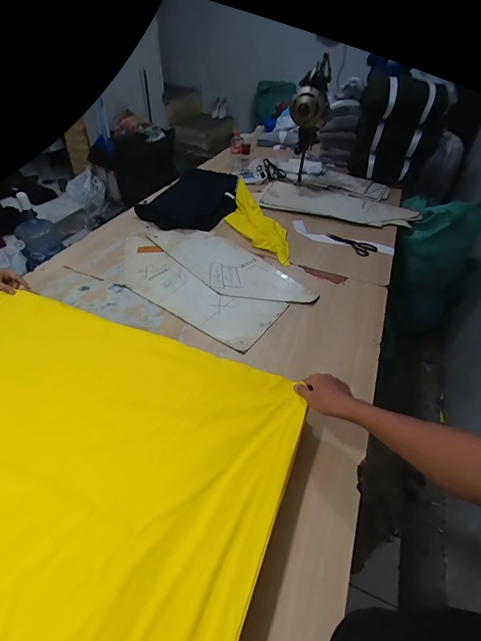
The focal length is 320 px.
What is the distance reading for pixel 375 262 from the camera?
4.135 feet

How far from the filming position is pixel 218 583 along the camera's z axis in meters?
0.495

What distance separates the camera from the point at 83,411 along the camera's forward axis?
25.43 inches

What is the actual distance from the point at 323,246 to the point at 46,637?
1327 mm

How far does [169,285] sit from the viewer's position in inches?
43.74

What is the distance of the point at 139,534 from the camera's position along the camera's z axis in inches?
20.41

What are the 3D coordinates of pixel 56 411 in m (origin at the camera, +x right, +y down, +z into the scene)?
(-0.366, 0.181, 0.644)

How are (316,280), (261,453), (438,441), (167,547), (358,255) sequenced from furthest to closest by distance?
(358,255) → (316,280) → (261,453) → (167,547) → (438,441)

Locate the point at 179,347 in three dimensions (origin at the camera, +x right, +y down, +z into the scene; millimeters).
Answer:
(-144, 65, 769)

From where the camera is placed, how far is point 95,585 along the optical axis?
46.8cm

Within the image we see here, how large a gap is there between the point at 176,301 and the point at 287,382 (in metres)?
0.502

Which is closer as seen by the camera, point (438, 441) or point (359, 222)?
point (438, 441)

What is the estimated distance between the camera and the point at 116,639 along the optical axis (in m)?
0.433

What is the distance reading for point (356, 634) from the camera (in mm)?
454

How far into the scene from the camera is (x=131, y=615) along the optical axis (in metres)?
0.452

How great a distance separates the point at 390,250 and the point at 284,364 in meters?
0.747

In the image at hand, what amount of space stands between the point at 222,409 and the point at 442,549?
3.998 feet

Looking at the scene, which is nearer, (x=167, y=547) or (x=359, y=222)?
(x=167, y=547)

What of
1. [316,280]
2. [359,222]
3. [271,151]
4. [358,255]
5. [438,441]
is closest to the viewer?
[438,441]

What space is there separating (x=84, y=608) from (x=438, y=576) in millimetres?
1261

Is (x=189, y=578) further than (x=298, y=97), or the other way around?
(x=298, y=97)

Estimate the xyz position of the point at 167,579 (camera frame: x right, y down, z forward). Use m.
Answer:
(-0.110, 0.389, 0.487)

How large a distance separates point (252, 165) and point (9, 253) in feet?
4.927
